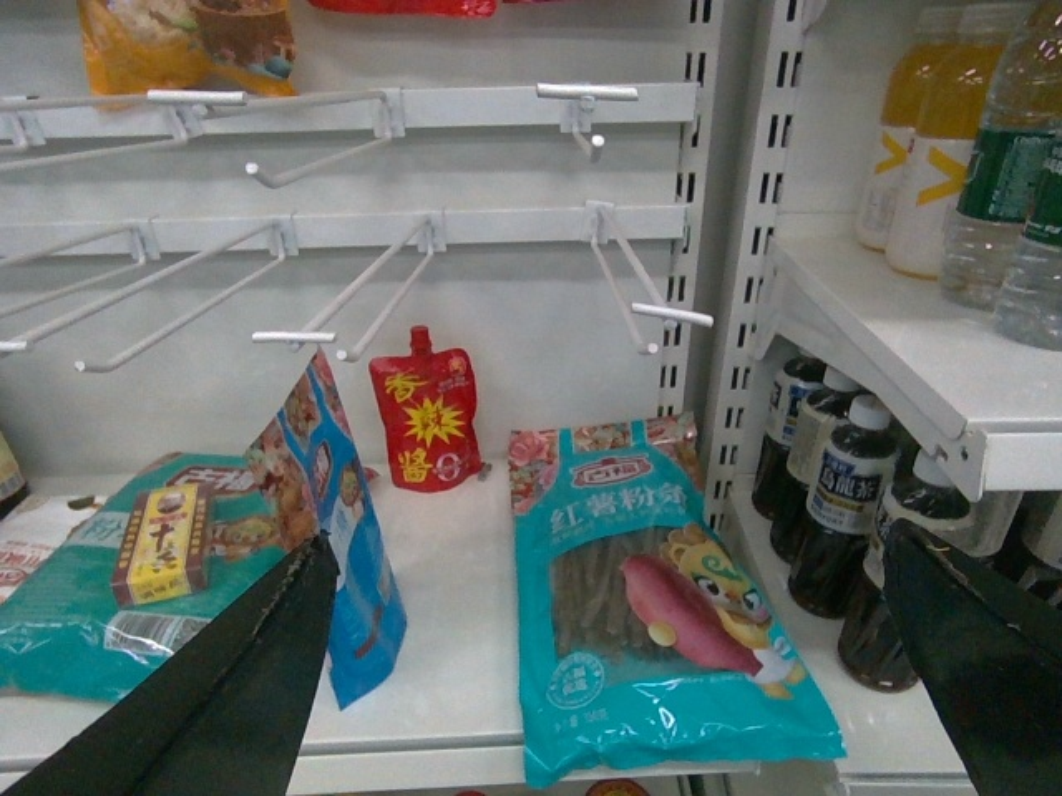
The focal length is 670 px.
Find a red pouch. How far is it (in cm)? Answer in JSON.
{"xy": [425, 390], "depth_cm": 65.6}
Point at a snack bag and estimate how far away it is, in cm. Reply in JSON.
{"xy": [657, 659], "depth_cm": 45.8}
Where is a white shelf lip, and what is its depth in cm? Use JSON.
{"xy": [931, 347], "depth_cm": 41.5}
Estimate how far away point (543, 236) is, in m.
0.611
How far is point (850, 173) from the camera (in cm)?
61.6
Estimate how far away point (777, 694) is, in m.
0.443
